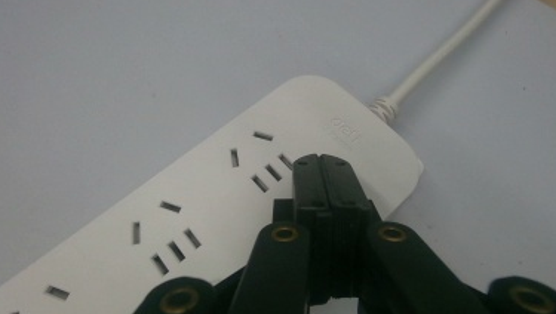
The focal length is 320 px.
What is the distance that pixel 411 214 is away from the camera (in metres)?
0.140

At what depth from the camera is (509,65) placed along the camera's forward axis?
0.573ft

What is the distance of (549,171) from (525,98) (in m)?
0.042

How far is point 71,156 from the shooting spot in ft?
0.523

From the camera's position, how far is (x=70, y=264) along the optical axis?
10.6cm

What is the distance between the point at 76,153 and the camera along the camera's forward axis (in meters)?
0.160

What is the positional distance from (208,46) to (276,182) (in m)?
0.111

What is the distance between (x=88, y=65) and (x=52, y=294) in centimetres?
13.2

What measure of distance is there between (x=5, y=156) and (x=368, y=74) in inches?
7.48

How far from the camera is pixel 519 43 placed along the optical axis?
181 mm

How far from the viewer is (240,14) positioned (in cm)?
19.9

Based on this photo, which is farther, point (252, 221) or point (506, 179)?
point (506, 179)

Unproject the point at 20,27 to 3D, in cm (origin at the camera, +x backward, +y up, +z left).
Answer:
(-20.1, 8.0, 15.8)

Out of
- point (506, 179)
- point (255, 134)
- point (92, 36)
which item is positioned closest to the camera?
point (255, 134)

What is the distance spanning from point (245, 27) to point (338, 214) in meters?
0.155

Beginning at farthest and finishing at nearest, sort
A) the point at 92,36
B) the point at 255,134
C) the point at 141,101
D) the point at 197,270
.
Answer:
1. the point at 92,36
2. the point at 141,101
3. the point at 255,134
4. the point at 197,270

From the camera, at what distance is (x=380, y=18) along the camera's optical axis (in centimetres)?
19.4

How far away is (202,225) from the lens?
110 millimetres

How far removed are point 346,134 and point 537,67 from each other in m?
0.133

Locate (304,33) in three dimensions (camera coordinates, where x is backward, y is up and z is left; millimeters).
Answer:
(-190, 73, -16)

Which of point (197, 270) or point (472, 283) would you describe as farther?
point (472, 283)

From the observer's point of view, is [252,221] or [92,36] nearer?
[252,221]

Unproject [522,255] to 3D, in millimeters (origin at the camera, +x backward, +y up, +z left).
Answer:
(-131, -41, -102)
